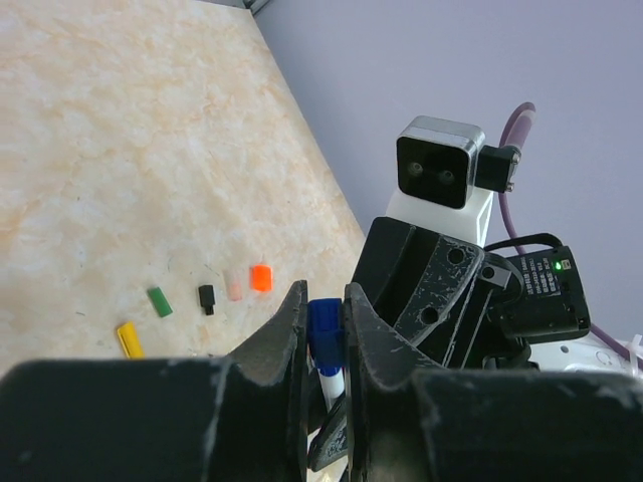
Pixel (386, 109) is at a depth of 29.0 in.
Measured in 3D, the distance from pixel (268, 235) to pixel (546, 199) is 18.9 in.
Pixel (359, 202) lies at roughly 32.7 in from the camera.
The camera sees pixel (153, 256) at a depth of 16.4 in.
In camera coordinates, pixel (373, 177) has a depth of 31.4 in.
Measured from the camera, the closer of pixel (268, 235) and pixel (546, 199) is pixel (268, 235).
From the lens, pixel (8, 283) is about 12.2 in away.
